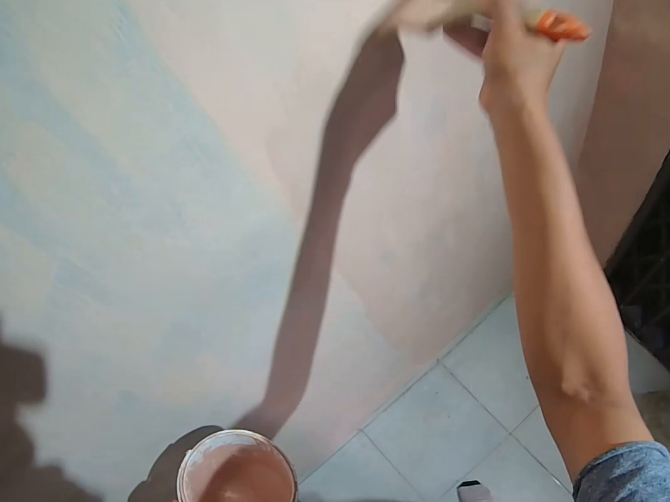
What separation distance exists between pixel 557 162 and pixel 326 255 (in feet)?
1.221

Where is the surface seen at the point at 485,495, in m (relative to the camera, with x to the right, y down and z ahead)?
(0.472, 0.813, 1.022)

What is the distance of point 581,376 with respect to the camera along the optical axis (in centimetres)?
24.5

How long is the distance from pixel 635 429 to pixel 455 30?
0.373 meters

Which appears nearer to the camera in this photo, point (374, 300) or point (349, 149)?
point (349, 149)

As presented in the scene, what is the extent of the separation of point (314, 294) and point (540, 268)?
40.0cm

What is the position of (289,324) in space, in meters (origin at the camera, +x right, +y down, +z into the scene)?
(-0.075, 0.117, 0.619)

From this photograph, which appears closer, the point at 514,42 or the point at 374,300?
the point at 514,42

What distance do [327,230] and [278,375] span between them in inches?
12.08

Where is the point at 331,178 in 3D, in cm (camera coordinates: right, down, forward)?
(-0.6, -9.1, 48.2)

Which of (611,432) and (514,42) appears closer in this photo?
(611,432)

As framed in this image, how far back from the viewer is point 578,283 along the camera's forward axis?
0.820 ft

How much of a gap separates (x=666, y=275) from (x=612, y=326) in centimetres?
95.6

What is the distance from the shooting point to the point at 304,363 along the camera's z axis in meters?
0.727

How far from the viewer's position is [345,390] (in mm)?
940

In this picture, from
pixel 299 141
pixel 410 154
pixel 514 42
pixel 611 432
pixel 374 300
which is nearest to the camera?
pixel 611 432

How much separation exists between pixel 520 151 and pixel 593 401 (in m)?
0.205

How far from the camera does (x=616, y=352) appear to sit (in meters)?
0.235

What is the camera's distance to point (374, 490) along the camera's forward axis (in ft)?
3.867

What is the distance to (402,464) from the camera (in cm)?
120.0

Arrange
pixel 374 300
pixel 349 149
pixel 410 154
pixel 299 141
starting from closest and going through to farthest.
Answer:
pixel 299 141 < pixel 349 149 < pixel 410 154 < pixel 374 300

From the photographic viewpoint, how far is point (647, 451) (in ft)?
0.526

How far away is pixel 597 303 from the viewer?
0.244 meters
